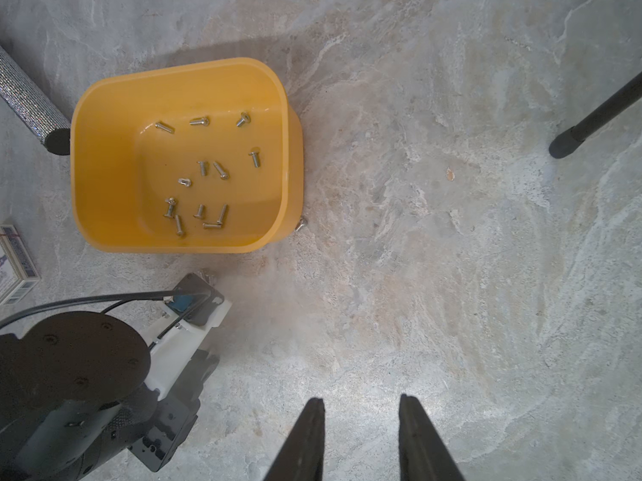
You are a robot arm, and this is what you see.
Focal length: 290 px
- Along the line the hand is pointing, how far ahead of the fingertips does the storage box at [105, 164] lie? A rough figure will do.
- roughly 27 cm
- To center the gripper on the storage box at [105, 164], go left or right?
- left
